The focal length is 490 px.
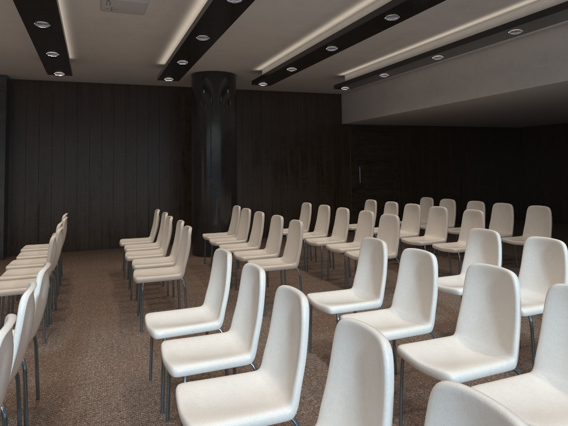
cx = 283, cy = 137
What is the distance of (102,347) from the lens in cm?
404

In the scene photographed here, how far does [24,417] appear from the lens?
2.66 metres

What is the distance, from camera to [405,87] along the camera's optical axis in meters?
8.89

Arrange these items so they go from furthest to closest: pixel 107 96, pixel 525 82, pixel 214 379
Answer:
pixel 107 96 → pixel 525 82 → pixel 214 379

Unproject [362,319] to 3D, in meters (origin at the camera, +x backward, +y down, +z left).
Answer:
(-3.19, 1.19, -0.52)

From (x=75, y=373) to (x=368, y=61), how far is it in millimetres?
5949

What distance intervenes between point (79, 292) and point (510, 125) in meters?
10.6

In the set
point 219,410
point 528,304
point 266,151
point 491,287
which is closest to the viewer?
point 219,410

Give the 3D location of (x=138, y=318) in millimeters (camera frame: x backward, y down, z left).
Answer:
(-4831, 1791, 1447)

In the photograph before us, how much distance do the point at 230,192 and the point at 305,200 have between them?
2.77 m

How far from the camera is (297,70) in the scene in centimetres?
729

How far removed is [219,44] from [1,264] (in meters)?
5.08

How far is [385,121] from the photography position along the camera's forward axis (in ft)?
34.9

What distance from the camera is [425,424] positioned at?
1.31 meters

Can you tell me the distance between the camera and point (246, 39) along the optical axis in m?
6.34

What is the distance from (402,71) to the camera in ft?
24.6

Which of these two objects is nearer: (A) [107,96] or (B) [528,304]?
(B) [528,304]

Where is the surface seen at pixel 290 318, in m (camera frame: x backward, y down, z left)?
(-2.29, 0.85, -0.03)

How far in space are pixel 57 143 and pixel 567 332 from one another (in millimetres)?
8706

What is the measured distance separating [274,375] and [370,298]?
1562 mm

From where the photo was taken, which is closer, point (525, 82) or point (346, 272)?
point (346, 272)

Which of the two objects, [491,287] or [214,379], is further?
[491,287]

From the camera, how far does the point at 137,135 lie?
9491 mm
